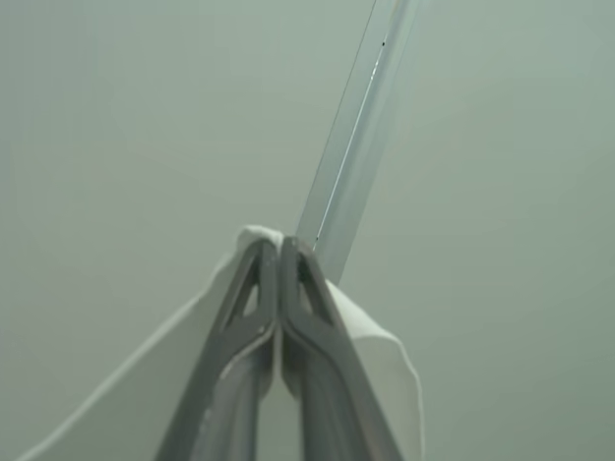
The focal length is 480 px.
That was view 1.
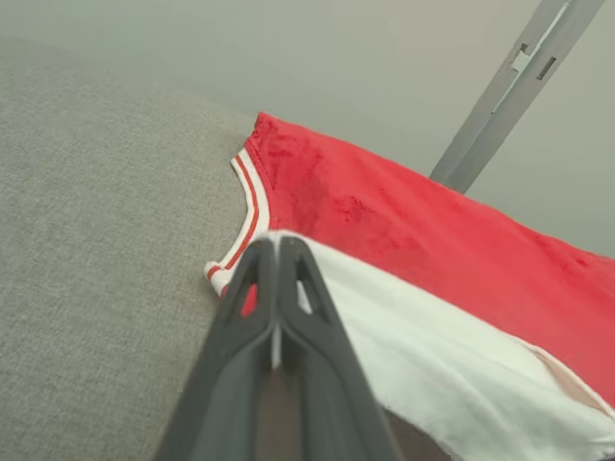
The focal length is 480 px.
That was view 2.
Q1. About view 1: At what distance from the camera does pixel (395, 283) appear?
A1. 59.9 cm or so.

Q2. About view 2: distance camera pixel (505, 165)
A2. Pixel (505, 165) sits about 82.1 cm away.

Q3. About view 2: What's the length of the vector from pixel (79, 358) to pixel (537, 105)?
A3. Close to 76.3 cm.

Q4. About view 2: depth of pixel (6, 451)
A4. Looks like 16.2 cm.

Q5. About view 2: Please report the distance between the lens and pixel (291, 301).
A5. I'd say 8.3 cm.

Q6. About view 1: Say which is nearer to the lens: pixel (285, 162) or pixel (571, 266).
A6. pixel (285, 162)

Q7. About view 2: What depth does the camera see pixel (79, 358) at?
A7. Roughly 19.7 cm from the viewpoint.

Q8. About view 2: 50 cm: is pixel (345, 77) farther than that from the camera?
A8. yep

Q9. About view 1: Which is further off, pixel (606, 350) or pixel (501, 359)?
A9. Pixel (606, 350), by depth.

